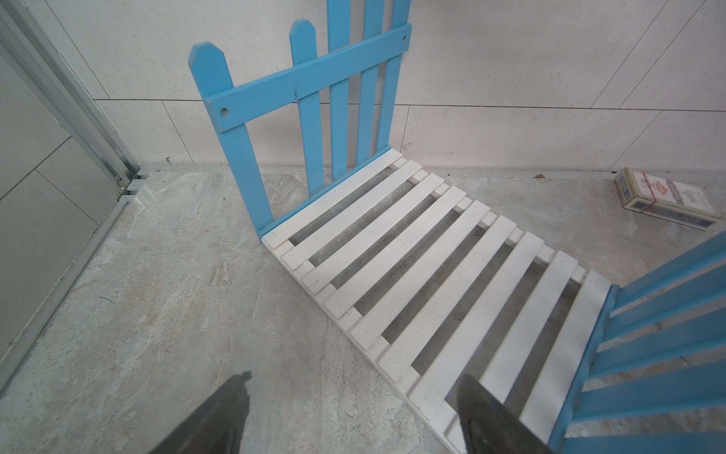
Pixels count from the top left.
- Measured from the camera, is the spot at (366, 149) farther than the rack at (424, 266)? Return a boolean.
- true
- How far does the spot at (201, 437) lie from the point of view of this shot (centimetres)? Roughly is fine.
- 7 cm from the camera.
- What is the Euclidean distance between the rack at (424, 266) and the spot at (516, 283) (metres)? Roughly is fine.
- It's about 0.09 m.
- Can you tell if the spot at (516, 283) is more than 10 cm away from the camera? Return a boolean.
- true
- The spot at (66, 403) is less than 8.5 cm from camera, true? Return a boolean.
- false
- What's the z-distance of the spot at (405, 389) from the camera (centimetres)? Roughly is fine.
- 19 cm.
